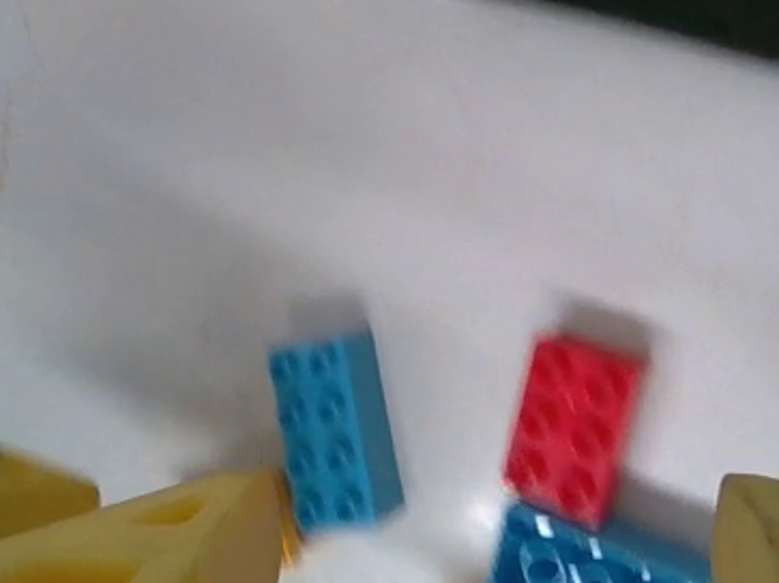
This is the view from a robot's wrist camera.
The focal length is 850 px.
1. If you faced the camera, which of your ears, right or left, would be nearer to the red brick at pixel (576, 427)?
A. right
B. left
B
2. When the wrist drifts left in the image from above the blue brick at pixel (335, 427), is it going away from or toward the red brick at pixel (576, 427)?
A. away from
B. toward
A
3. Should a hand pushing the blue brick at pixel (335, 427) toward the gripper rest on its right side, camera's view?
A. no
B. yes
A
